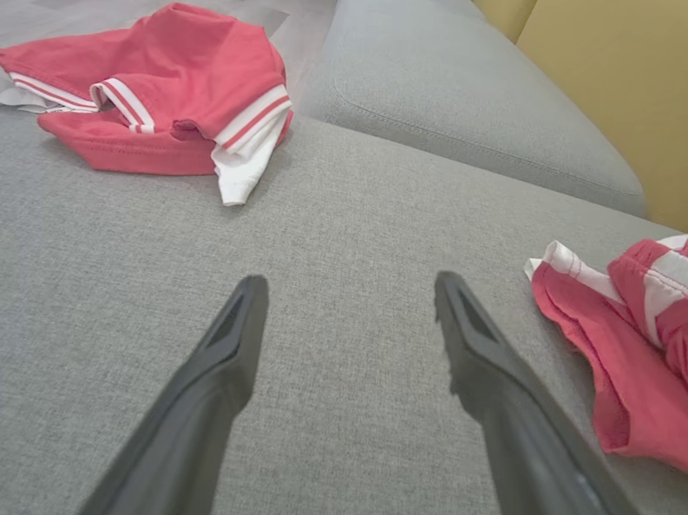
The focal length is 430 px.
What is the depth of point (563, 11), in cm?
120.1
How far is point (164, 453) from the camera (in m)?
0.062
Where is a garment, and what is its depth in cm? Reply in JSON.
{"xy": [158, 94], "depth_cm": 30.8}
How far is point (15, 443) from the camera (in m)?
0.146
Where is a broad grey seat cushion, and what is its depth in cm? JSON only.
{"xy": [15, 277], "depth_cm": 19.2}
